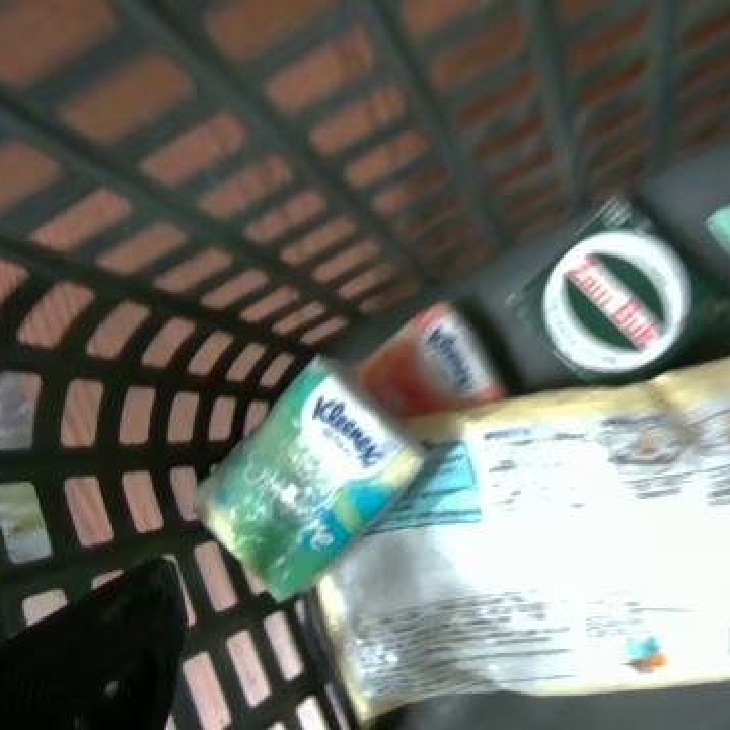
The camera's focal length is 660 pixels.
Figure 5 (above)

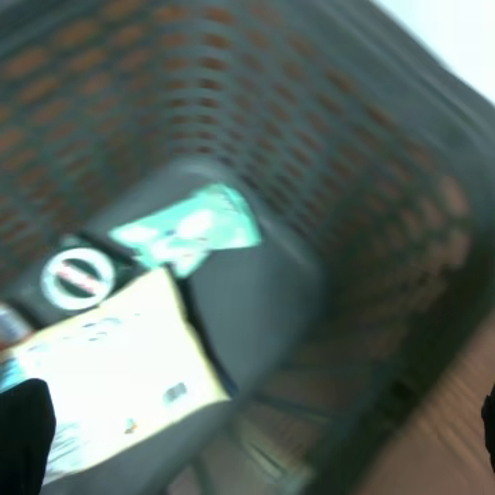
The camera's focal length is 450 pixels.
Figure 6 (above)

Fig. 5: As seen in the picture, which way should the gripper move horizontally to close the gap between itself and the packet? right
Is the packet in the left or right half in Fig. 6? left
